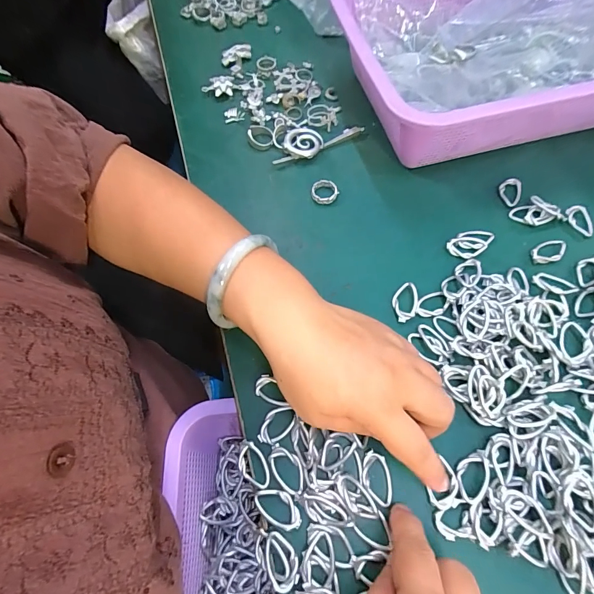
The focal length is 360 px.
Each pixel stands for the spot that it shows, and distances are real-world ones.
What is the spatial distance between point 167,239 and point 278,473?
174 mm

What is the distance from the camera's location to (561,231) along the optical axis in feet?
1.017

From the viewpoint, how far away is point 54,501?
0.156 meters

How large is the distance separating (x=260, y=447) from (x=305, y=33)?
1.537 feet

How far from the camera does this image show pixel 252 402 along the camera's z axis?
10.20 inches

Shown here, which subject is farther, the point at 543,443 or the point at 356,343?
the point at 543,443

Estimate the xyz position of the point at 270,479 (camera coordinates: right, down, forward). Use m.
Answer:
(-0.018, 0.121, 0.236)

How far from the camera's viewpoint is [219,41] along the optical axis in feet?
1.444

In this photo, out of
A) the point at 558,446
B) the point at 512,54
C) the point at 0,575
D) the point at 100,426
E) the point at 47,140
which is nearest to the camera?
the point at 0,575

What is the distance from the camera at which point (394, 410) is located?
19.2 cm

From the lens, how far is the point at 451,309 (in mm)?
281

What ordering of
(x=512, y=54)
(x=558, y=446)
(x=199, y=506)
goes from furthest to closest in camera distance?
(x=512, y=54) → (x=199, y=506) → (x=558, y=446)

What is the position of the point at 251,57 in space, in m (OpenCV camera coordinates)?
(-0.054, -0.286, 0.426)

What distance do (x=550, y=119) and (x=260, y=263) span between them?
0.286m

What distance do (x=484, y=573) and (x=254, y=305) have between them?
0.699 feet

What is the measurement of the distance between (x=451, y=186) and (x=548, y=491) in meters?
0.257

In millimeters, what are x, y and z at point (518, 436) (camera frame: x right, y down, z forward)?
(147, 92, 235)

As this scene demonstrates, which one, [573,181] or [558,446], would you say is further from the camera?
[573,181]

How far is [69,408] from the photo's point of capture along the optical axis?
17.0cm

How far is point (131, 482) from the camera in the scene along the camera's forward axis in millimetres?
183

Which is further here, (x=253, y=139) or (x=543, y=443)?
(x=253, y=139)

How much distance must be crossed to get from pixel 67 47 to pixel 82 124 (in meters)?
0.627

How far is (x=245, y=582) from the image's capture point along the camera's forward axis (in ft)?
0.831
